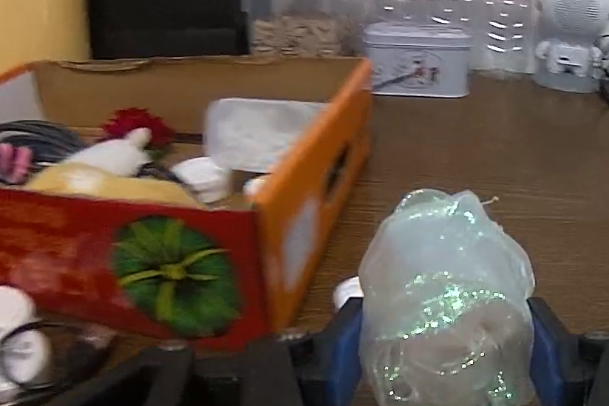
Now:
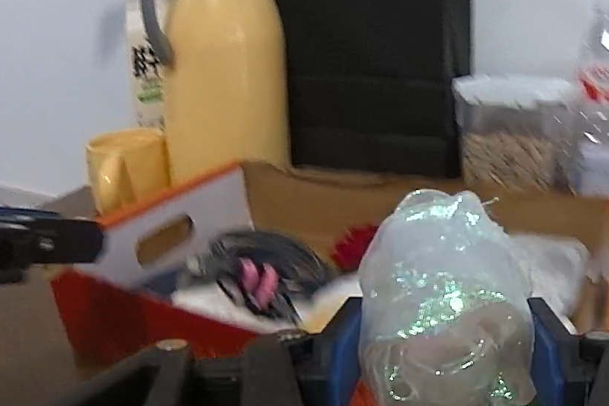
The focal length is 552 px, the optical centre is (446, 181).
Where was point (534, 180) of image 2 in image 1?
[317, 61]
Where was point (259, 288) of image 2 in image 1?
[13, 167]
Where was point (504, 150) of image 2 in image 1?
[287, 33]
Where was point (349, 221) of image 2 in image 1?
[122, 105]
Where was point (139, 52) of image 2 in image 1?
out of view
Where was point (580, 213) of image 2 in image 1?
[334, 76]
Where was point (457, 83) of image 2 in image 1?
out of view
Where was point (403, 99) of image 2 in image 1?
out of view
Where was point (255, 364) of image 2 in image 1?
on the gripper
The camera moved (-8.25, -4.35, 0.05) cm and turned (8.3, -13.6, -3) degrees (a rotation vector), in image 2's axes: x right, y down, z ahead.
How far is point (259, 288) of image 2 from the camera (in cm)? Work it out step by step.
Match in image 1: (13, 167)
Lens distortion: too large to triangulate
Depth ~ 30.8 cm
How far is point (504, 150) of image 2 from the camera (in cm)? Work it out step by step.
Match in image 1: (287, 33)
Lens distortion: too large to triangulate
Depth ~ 55.8 cm
